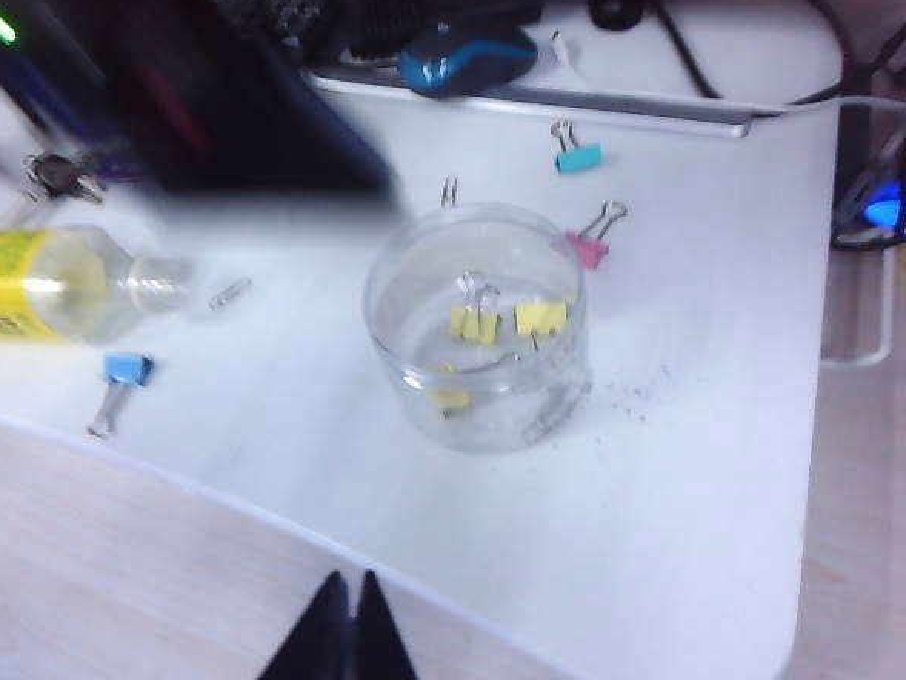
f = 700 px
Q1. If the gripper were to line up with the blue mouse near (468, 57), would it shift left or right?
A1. Right.

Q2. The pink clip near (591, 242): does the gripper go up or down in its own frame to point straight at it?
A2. Down.

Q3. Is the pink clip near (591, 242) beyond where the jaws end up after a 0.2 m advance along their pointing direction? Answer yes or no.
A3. Yes.

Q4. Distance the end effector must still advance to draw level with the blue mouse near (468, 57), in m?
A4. 0.411 m.

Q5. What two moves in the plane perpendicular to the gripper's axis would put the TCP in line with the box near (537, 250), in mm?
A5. Right: 60 mm; down: 72 mm.

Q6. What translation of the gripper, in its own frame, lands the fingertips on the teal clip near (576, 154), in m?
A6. Right: 0.093 m; down: 0.058 m; forward: 0.342 m.

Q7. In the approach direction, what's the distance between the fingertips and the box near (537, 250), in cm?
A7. 24.3 cm.

